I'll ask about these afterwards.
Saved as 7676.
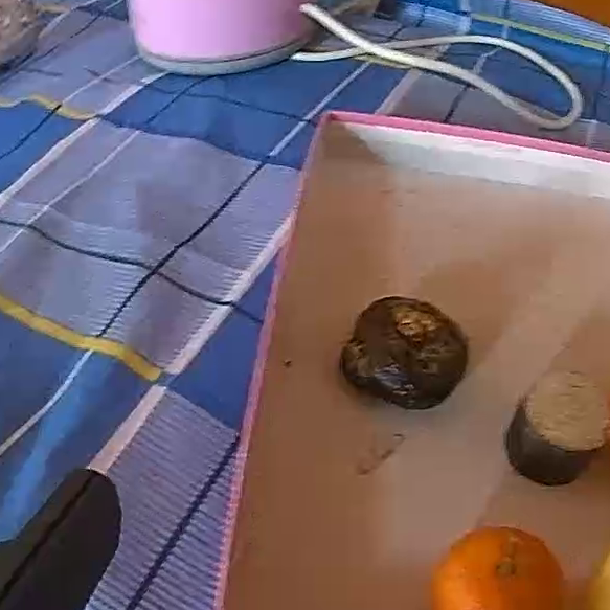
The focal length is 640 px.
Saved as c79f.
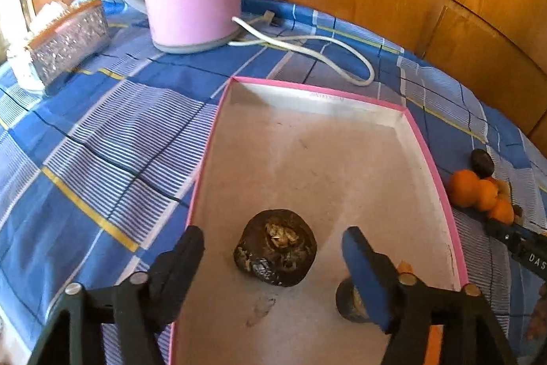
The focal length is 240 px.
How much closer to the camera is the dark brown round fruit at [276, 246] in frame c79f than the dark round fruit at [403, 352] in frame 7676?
0.105m

